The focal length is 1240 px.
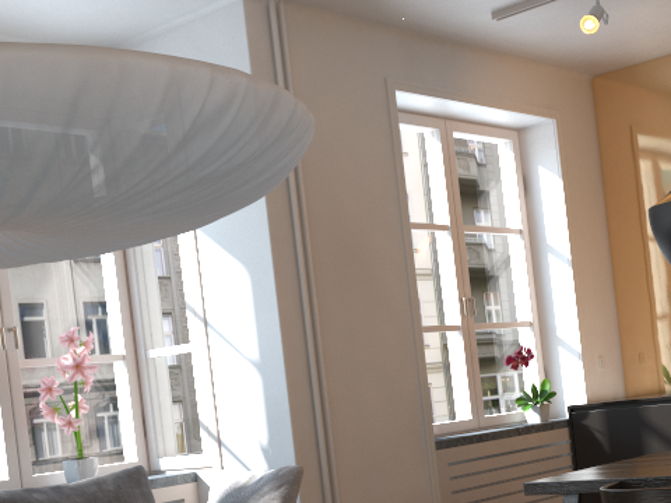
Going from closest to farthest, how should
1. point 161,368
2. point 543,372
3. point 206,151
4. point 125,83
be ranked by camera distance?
point 125,83 → point 206,151 → point 543,372 → point 161,368

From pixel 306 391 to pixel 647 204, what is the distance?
113 inches

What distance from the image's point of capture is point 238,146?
230cm

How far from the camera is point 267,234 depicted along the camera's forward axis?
523 centimetres

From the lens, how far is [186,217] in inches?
101

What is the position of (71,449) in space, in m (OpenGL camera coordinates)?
(-11.23, -8.40, -52.34)

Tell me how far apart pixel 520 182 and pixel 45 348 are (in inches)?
1888

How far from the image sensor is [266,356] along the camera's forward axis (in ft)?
17.2

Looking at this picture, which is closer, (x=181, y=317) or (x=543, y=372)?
(x=543, y=372)

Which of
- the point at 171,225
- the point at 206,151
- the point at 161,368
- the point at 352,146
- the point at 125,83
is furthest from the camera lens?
the point at 161,368

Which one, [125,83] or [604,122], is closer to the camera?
[125,83]

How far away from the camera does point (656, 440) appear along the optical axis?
6.33 m

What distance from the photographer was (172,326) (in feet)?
192

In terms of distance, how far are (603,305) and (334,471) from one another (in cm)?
259

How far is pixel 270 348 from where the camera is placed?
5.22 m

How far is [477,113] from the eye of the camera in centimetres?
671

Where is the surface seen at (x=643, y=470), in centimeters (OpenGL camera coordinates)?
(112, -79, -441)

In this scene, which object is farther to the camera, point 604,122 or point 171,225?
point 604,122

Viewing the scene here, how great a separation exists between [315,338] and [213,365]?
19.2 inches

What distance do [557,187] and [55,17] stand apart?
299 centimetres

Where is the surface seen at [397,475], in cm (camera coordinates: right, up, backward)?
(28, -102, -558)

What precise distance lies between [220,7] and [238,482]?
2049 mm

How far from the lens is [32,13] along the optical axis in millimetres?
5322
